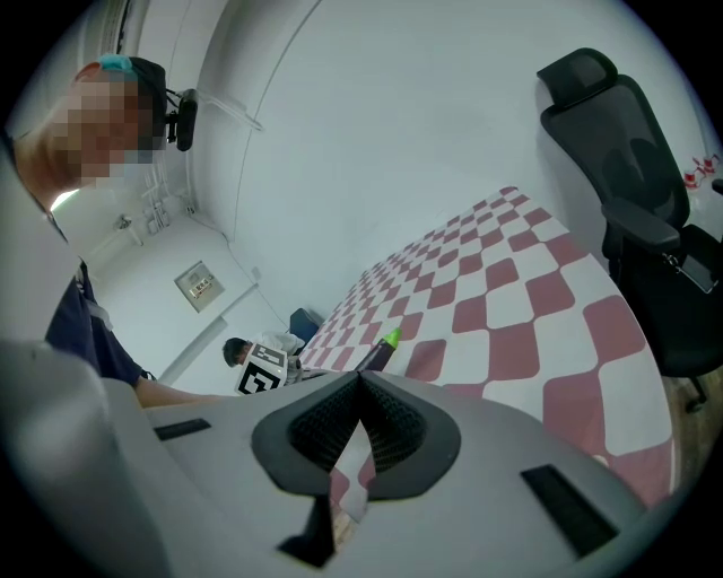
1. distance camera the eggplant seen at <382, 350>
26 cm
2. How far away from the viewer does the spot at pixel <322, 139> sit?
77 cm
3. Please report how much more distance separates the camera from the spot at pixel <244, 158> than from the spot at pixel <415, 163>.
39 cm
